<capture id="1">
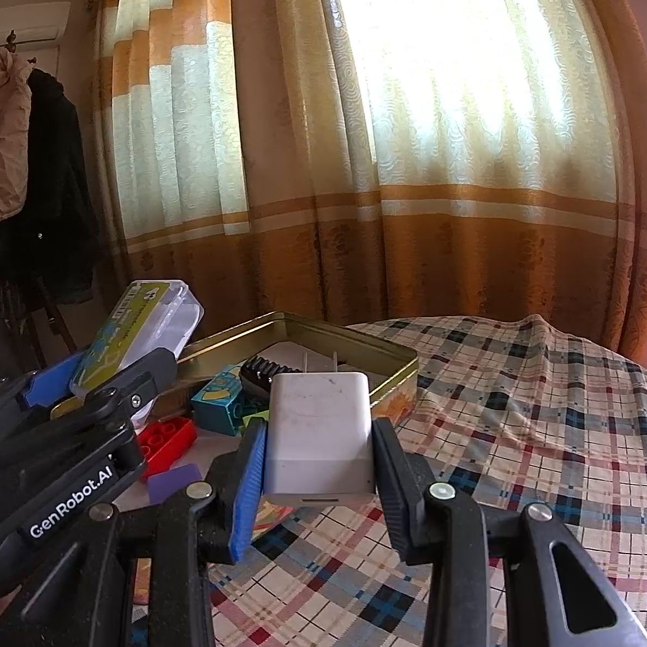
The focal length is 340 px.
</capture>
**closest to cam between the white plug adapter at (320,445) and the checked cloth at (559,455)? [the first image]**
white plug adapter

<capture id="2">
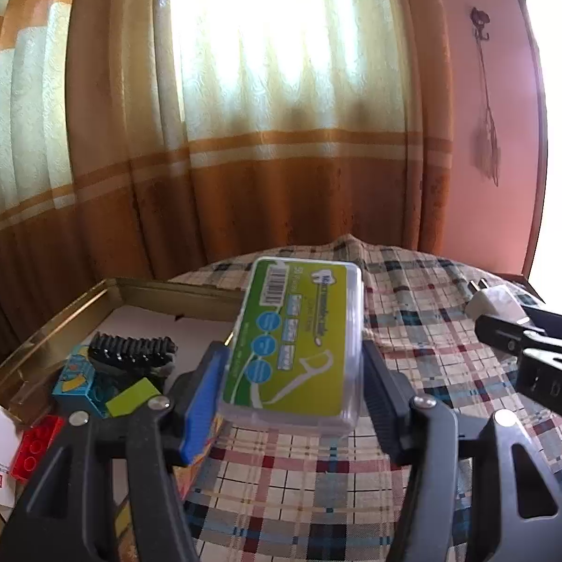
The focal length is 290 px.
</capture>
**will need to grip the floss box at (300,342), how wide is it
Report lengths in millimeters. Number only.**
50

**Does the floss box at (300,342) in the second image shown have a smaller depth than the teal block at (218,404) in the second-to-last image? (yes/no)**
Yes

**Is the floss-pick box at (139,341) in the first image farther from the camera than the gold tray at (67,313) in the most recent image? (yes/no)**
No

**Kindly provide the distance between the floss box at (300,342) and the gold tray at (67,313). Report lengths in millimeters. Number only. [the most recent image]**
269

